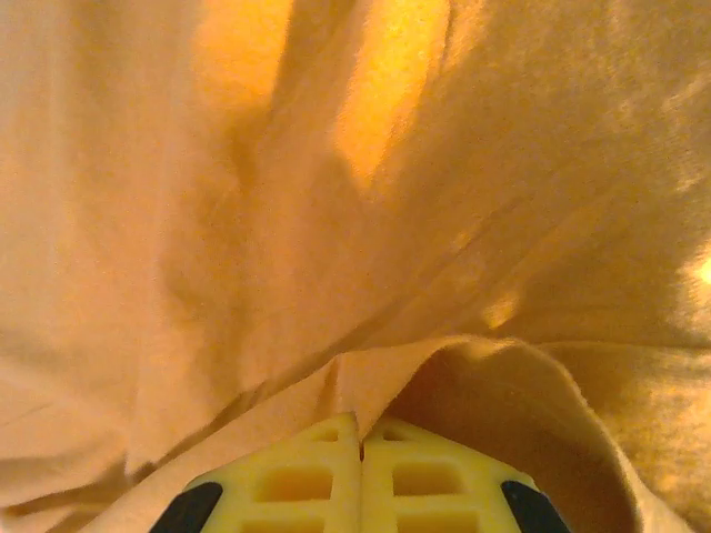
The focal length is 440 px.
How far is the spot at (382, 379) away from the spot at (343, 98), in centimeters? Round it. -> 6
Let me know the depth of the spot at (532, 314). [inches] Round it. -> 4
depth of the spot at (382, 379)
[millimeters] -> 89
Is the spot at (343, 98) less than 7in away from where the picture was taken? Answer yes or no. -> yes
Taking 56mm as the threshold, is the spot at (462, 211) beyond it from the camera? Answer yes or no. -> yes
